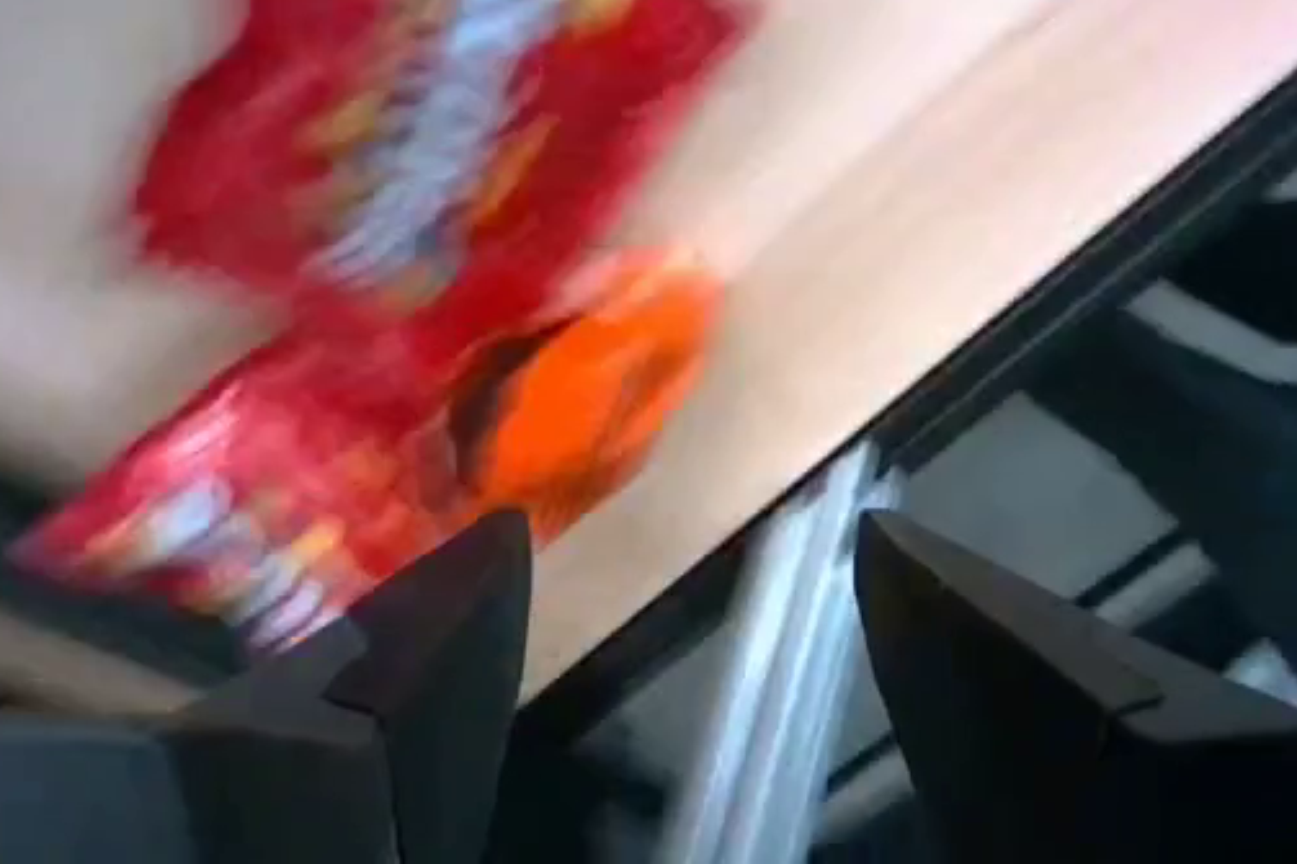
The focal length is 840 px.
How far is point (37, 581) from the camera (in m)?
0.15
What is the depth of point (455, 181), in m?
0.13
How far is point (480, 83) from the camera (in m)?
0.12
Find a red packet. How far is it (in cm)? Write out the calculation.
Location: (400, 153)
Opposite edges: (244, 31), (617, 194)
Size in pixels = √((617 − 244)² + (194 − 31)²) = 407 px
Real size ≈ 5.9 cm
Distance = focal length × real size / size in pixels = 840 × 5.9 / 407 = 12.2 cm
